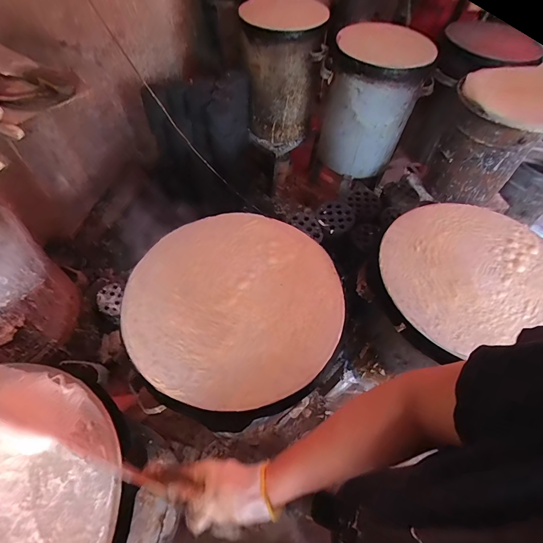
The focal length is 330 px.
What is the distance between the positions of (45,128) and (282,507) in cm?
157.2

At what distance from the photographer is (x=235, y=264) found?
0.61 meters

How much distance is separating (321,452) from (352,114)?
1462 millimetres

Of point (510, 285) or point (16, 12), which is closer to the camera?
point (510, 285)

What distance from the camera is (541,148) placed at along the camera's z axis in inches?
72.77

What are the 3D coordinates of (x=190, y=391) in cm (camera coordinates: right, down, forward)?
(-12.2, 18.0, 48.9)

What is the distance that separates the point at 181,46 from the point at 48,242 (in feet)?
5.55

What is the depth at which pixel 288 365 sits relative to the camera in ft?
1.69

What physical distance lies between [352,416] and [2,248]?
653mm

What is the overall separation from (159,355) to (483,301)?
60.8cm

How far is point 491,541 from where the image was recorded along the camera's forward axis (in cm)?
19.1

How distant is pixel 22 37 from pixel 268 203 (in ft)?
4.11

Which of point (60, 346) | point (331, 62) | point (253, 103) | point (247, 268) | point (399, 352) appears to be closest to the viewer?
point (247, 268)

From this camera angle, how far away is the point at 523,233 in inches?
29.78

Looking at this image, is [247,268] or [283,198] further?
[283,198]

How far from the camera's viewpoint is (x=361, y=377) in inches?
39.65

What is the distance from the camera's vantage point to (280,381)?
1.639 feet

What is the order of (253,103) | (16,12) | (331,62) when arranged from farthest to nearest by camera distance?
(253,103)
(331,62)
(16,12)

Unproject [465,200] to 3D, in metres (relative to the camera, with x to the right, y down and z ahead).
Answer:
(0.831, -0.304, 1.396)

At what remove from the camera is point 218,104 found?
130.2 cm

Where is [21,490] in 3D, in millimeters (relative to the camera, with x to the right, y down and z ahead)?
(-310, 271, 404)

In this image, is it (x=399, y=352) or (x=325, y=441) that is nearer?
(x=325, y=441)

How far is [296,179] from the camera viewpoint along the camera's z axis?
2.10 m
